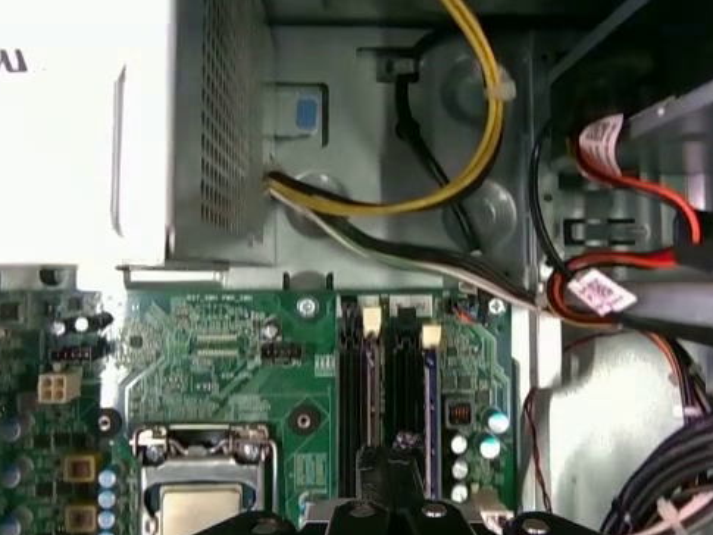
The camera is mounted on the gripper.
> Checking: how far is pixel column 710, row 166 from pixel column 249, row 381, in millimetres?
193
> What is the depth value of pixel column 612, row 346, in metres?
0.245
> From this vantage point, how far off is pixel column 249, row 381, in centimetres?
22.3
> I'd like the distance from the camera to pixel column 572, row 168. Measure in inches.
8.8
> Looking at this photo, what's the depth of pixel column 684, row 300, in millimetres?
135
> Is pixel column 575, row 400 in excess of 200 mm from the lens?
Yes.
